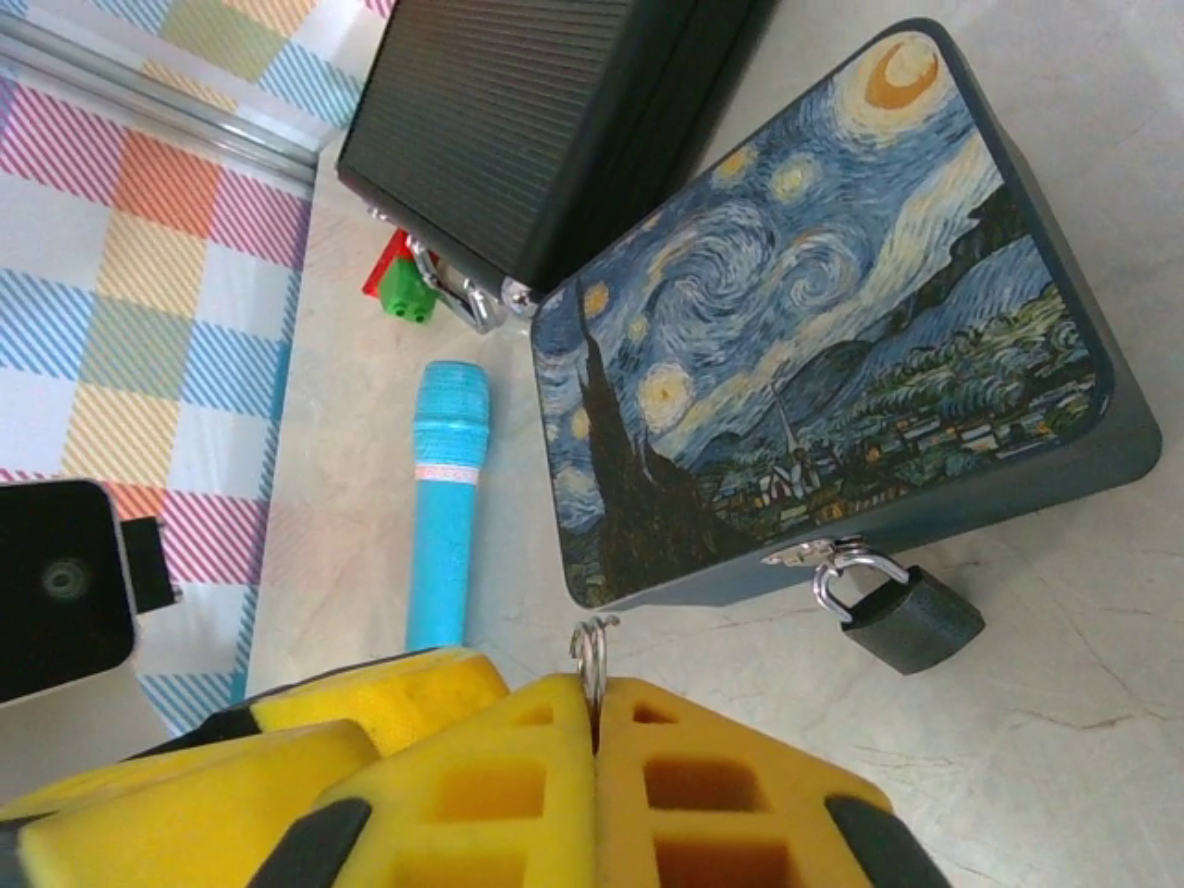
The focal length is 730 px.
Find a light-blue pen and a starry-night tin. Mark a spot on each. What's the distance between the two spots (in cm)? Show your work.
Light-blue pen: at (444, 500), depth ≈ 41.0 cm
Starry-night tin: at (814, 333), depth ≈ 20.1 cm
Difference across the image ≈ 15.5 cm
Depth difference = 41.0 - 20.1 = 20.9 cm
Straight-line distance = √(difference across the image² + depth difference²) = √(15.5² + 20.9²) = 26.0 cm
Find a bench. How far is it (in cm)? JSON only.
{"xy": [1055, 796], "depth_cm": 20.4}
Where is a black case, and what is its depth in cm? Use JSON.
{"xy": [537, 130], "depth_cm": 34.0}
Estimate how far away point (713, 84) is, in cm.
33.1
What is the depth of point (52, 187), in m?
0.664
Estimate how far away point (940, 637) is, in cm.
22.0
